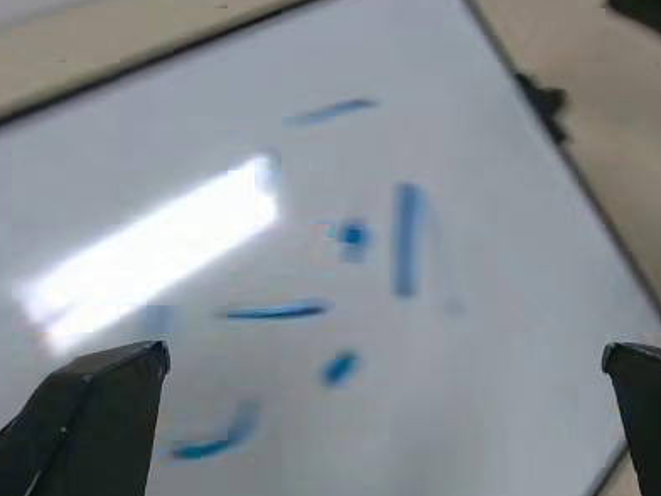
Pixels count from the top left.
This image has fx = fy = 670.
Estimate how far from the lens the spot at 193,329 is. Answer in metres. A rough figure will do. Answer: The spot at 193,329 sits about 0.20 m away.
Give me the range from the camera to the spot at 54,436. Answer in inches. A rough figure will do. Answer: Around 3 in.
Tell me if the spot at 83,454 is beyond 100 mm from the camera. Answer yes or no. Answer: No
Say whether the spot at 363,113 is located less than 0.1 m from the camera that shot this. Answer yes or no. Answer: No
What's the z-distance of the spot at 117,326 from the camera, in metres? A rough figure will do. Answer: Roughly 0.19 m from the viewpoint.
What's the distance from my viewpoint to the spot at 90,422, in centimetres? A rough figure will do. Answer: 7 cm or so.
